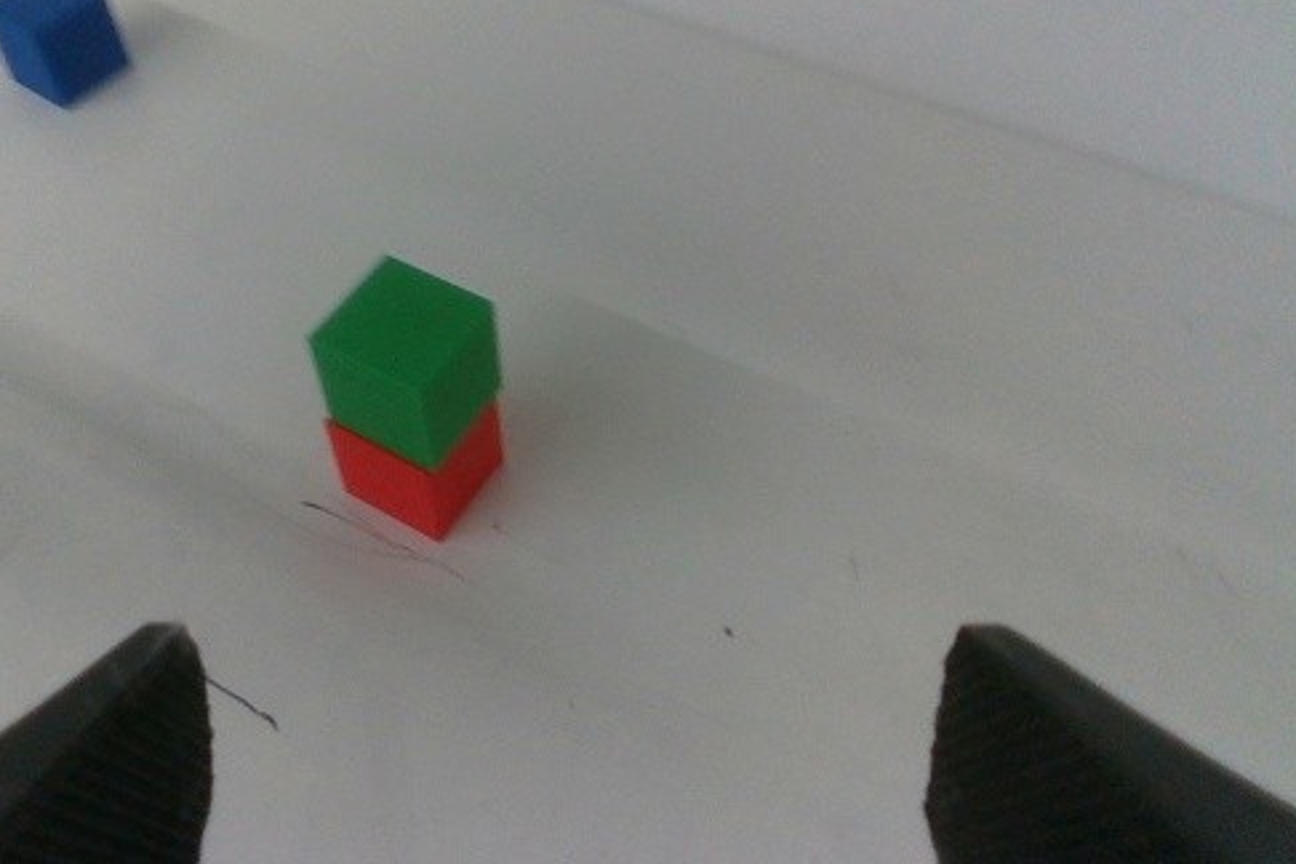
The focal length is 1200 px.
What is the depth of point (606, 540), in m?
0.497
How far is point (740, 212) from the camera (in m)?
0.606
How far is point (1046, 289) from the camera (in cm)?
57.2
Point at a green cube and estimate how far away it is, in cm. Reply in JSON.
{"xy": [409, 358], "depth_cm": 40.4}
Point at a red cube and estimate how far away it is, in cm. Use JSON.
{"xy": [422, 481], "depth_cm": 45.5}
